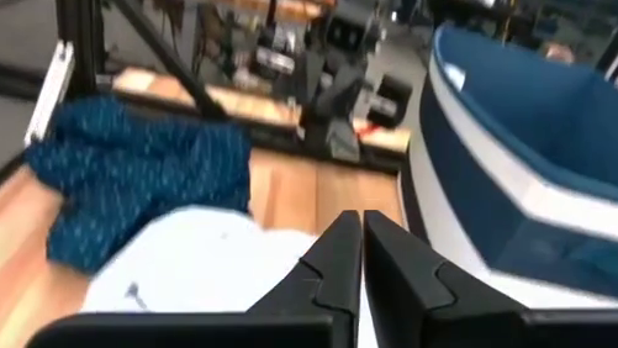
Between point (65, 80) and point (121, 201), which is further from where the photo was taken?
point (65, 80)

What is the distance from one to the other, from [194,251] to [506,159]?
265mm

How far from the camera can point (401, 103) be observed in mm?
457

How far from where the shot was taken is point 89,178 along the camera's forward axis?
0.441 meters

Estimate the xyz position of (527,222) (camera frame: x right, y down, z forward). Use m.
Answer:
(0.155, 0.035, 0.276)

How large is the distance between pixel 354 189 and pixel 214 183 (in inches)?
9.68

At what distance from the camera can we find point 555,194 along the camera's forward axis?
25.7 centimetres

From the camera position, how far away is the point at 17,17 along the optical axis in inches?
103.73

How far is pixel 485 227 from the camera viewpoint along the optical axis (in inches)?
12.55

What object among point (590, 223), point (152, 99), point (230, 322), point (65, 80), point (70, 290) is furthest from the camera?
point (152, 99)

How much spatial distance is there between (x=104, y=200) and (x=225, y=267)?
166 millimetres

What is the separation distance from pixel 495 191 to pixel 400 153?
1.400 feet

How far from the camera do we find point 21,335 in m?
0.350

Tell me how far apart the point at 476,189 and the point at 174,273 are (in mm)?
265

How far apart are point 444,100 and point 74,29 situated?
1.650 feet

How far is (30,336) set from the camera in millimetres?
350

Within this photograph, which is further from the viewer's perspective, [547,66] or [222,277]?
[547,66]

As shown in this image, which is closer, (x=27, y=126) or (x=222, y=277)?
(x=222, y=277)

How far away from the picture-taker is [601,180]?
518mm

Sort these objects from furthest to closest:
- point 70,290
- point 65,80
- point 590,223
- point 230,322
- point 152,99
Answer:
point 152,99, point 65,80, point 70,290, point 590,223, point 230,322

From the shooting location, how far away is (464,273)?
7.1cm

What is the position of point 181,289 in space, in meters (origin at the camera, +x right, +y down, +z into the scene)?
(-0.104, 0.094, 0.337)

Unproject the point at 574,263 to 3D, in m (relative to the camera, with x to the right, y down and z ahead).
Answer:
(0.202, 0.068, 0.295)
